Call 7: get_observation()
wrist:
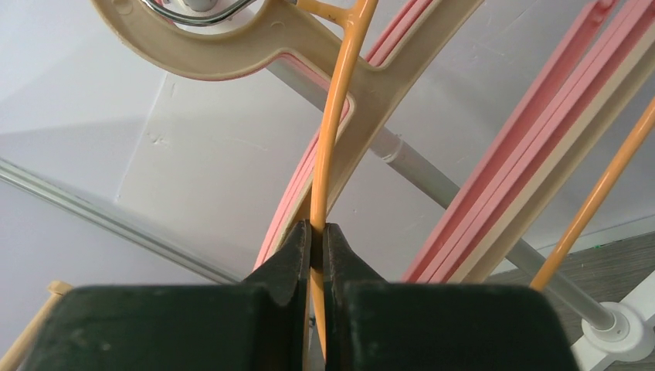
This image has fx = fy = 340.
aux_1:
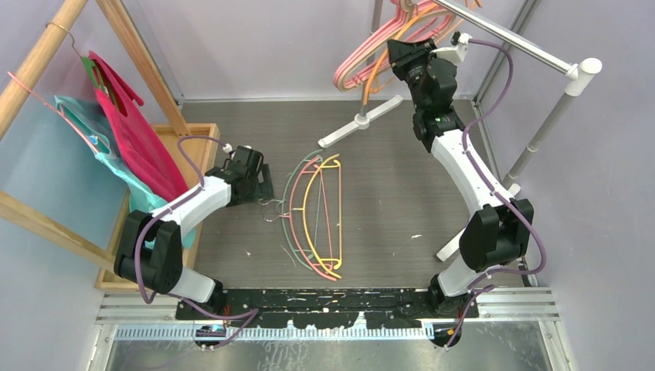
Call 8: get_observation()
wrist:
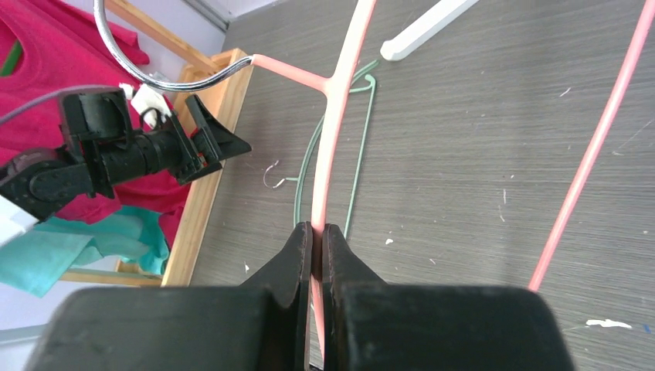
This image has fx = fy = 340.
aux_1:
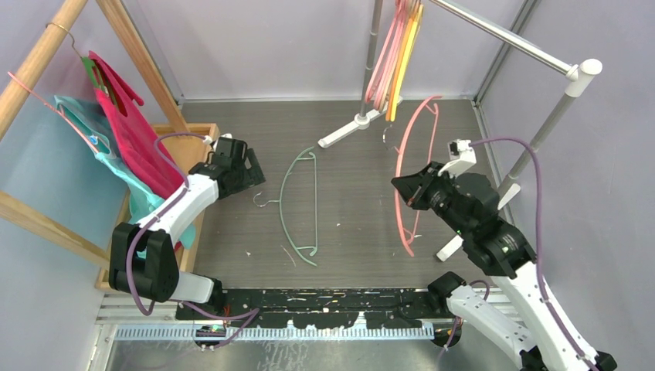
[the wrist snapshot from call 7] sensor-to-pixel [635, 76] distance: 14.8 centimeters.
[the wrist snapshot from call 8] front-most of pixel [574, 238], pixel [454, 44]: Pixel [574, 238].
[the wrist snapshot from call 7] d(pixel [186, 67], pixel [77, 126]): 58.5 centimeters.
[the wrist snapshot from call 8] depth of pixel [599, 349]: 30.3 centimeters.
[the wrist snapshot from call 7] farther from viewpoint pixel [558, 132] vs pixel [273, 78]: Pixel [273, 78].
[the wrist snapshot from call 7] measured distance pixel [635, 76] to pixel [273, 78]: 34.2 centimeters.
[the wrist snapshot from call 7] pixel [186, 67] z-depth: 12.0 centimeters.
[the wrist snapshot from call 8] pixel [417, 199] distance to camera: 44.8 centimeters.
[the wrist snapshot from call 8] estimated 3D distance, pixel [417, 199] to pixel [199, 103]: 33.5 centimeters.
